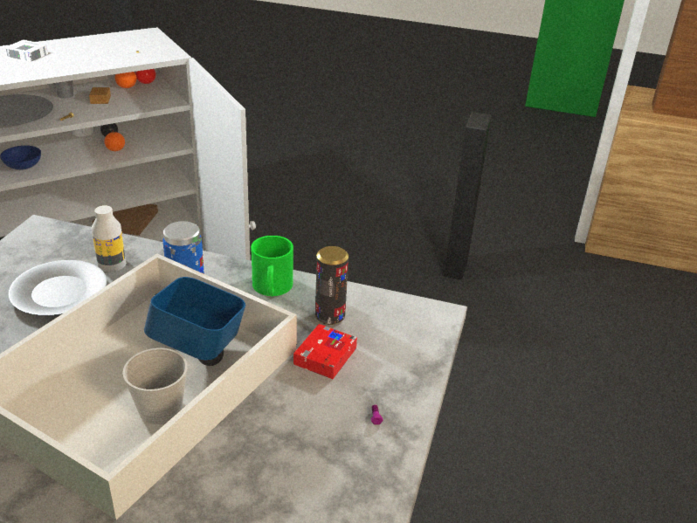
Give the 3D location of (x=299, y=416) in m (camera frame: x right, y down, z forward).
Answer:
(-0.074, 0.232, 1.134)

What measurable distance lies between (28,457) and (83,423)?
0.091m

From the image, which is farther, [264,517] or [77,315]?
[77,315]

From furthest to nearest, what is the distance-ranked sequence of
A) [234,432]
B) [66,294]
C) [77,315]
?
[66,294] > [77,315] > [234,432]

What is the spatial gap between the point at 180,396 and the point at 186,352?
75mm

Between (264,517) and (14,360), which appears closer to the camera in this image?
(264,517)

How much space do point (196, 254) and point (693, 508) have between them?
4.881 feet

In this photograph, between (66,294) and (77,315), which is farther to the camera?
(66,294)

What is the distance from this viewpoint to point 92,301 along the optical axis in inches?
48.22

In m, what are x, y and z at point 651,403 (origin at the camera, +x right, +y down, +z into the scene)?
(0.915, 0.430, 2.294)

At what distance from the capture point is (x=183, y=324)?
1.128 m

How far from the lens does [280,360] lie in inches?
48.07

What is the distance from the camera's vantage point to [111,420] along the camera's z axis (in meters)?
1.107

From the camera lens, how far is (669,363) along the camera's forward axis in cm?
245.1

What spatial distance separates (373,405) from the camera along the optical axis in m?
1.145

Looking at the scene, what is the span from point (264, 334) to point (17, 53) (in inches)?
58.76

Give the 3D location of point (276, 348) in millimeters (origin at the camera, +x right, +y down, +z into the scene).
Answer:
(-113, 137, 1194)

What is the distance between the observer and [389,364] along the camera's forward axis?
1.239 meters

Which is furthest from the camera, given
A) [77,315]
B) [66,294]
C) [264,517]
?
[66,294]

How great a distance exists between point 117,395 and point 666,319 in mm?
2087

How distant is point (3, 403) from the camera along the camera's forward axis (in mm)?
1124

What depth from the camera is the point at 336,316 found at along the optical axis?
1304 millimetres

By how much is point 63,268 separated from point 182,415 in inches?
20.36
